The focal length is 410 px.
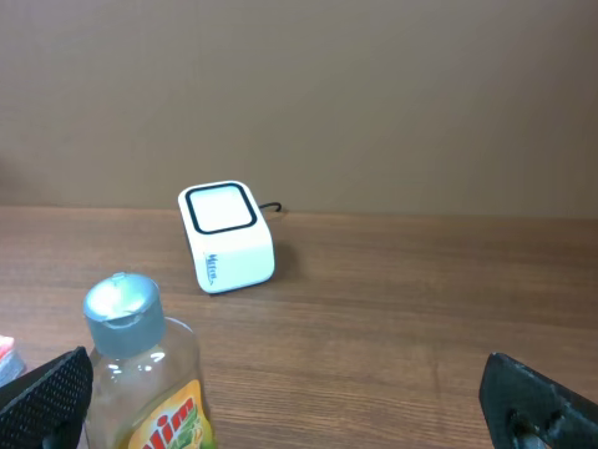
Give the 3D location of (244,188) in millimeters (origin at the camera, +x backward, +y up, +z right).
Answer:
(-510, 45, -69)

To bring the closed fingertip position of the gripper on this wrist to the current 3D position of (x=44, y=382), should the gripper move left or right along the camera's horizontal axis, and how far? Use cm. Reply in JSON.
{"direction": "left", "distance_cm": 4.6}

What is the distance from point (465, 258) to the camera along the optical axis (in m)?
0.51

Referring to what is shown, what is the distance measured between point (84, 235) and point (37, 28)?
30.5 centimetres

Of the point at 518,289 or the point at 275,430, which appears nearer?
the point at 275,430

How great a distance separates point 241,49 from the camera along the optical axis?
54.5 centimetres

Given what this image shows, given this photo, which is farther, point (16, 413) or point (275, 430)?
point (275, 430)

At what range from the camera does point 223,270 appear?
441 mm

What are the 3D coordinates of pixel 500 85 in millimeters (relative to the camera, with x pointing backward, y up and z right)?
(-526, 179, 259)

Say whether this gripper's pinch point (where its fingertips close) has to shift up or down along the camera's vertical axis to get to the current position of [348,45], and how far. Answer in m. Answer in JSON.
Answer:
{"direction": "up", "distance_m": 0.267}

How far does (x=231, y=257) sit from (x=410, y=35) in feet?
1.17

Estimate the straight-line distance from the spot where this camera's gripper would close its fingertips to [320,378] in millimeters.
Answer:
261

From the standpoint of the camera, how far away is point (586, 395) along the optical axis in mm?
318

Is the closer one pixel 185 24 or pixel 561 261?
pixel 561 261

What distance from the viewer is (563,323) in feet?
1.30

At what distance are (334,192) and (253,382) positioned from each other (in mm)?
349

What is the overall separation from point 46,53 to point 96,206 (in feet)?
0.81

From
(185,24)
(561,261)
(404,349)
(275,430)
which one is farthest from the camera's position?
(185,24)

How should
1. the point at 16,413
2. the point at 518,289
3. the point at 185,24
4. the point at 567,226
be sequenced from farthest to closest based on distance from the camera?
the point at 567,226, the point at 185,24, the point at 518,289, the point at 16,413

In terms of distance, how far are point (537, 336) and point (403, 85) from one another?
1.117 feet

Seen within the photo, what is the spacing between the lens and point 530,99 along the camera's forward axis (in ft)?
1.74

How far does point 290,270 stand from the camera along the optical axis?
494 mm

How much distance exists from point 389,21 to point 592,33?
23.9 cm

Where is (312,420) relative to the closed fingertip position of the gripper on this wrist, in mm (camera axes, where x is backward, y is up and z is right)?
(-206, -112, 13)

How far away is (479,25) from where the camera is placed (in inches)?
19.62

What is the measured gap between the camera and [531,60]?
50.9 centimetres

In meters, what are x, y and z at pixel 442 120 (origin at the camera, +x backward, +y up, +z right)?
(-0.554, 0.141, 0.195)
